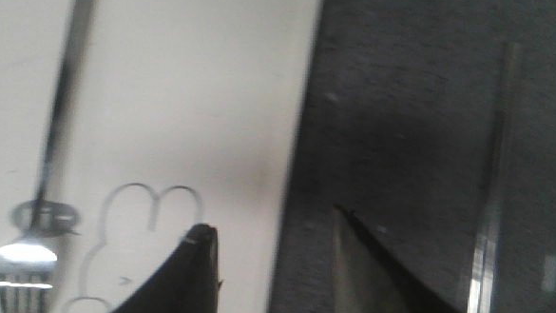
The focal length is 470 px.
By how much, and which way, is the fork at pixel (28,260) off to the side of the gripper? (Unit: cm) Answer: Left by 11.8 centimeters.
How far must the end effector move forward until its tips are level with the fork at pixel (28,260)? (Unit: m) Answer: Roughly 0.090 meters.
